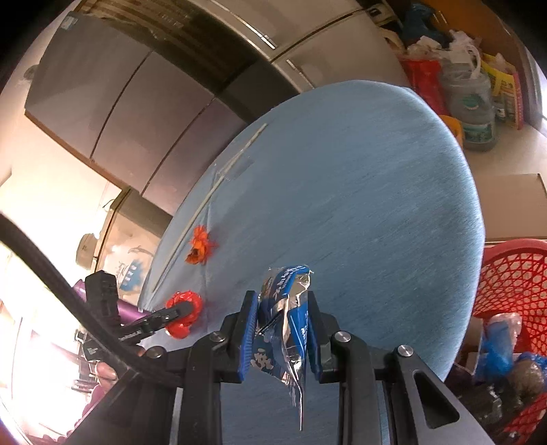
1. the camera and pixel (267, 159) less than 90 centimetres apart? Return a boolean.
true
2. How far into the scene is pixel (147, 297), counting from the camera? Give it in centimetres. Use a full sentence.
The distance between the lens and pixel (147, 297) is 53.3 centimetres.
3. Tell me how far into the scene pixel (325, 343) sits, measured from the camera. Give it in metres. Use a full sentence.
The camera sees pixel (325, 343) at a depth of 0.074 metres.
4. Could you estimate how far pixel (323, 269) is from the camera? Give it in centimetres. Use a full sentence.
The depth of pixel (323, 269) is 17.2 centimetres.
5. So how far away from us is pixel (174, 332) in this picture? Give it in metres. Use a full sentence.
The z-distance from the camera to pixel (174, 332) is 0.243 metres.
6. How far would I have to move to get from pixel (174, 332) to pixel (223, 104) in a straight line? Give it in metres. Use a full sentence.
Measured point to point, pixel (174, 332) and pixel (223, 104) are 0.760 metres apart.
